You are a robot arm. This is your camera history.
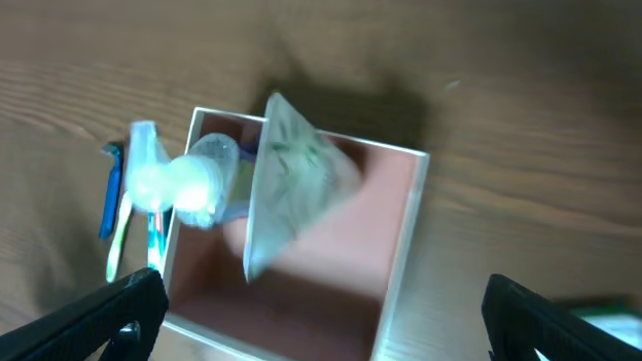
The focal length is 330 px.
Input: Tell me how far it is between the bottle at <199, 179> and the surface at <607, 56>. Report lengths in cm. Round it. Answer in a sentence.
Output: The bottle at <199, 179> and the surface at <607, 56> are 36 cm apart.
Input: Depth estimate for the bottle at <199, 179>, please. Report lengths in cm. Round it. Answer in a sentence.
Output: From the viewpoint of this photo, the bottle at <199, 179> is 24 cm away.
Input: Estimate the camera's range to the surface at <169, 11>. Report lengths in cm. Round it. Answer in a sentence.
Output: The surface at <169, 11> appears at a camera distance of 39 cm.
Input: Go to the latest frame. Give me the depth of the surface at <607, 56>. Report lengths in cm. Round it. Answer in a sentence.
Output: In camera coordinates, the surface at <607, 56> has a depth of 29 cm.
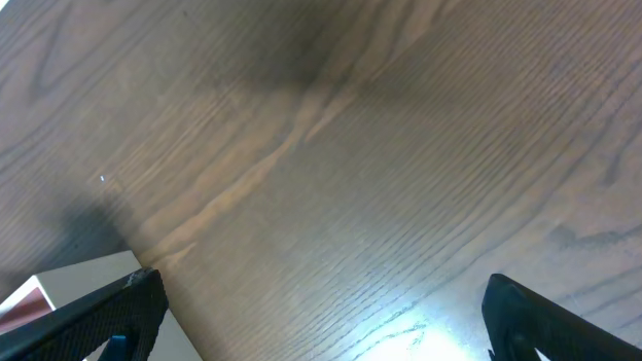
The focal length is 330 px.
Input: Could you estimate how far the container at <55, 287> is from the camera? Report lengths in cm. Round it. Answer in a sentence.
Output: The container at <55, 287> appears at a camera distance of 24 cm.
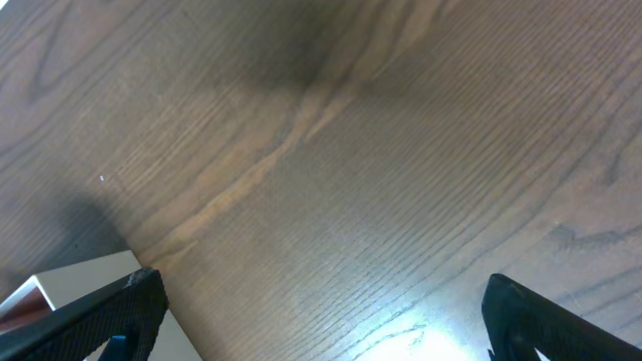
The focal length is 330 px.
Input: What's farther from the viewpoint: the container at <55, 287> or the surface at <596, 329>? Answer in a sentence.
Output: Comparing how far the container at <55, 287> and the surface at <596, 329> are from the camera, the farther is the container at <55, 287>.
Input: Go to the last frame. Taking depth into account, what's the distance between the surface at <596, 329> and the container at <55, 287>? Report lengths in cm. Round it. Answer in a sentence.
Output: Between the surface at <596, 329> and the container at <55, 287>, the distance is 31 cm.
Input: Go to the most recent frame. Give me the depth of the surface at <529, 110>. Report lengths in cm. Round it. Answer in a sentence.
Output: Looking through the camera, the surface at <529, 110> is about 26 cm away.
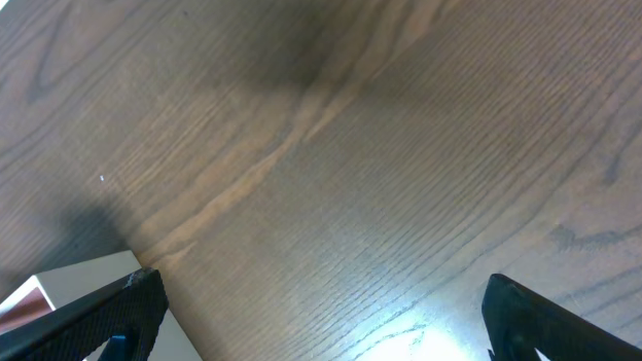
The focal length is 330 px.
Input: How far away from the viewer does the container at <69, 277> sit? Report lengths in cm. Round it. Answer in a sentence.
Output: Along the camera's viewing axis, the container at <69, 277> is 26 cm out.
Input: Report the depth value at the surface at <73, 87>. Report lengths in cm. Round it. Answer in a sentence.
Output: The surface at <73, 87> is at a depth of 35 cm.
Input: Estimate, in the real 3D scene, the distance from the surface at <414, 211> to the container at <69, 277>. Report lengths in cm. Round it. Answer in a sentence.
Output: The straight-line distance between the surface at <414, 211> and the container at <69, 277> is 28 cm.
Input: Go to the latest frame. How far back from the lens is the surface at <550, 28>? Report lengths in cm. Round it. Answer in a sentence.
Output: Seen from the camera, the surface at <550, 28> lies at a depth of 26 cm.
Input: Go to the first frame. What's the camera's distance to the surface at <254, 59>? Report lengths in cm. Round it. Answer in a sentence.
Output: The image puts the surface at <254, 59> at a depth of 36 cm.
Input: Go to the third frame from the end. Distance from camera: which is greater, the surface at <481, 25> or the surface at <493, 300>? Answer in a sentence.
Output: Seen from the camera, of the surface at <481, 25> and the surface at <493, 300> the further one is the surface at <481, 25>.
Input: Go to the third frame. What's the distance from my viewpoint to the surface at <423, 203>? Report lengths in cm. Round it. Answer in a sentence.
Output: The camera is separated from the surface at <423, 203> by 27 cm.
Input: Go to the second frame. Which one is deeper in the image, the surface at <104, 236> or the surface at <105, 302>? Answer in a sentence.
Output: Of the surface at <105, 302> and the surface at <104, 236>, the more remote from the camera is the surface at <104, 236>.
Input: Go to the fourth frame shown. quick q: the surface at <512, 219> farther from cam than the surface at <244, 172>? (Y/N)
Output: N.
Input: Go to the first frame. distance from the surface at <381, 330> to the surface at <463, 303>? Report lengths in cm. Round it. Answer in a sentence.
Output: distance from the surface at <381, 330> to the surface at <463, 303> is roughly 12 cm
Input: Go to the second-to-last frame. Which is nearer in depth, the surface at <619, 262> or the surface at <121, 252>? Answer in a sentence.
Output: When the surface at <619, 262> and the surface at <121, 252> are compared by distance to the camera, the closer is the surface at <619, 262>.
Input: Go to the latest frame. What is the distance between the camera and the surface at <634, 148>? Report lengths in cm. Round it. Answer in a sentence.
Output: The z-distance from the camera to the surface at <634, 148> is 24 cm.
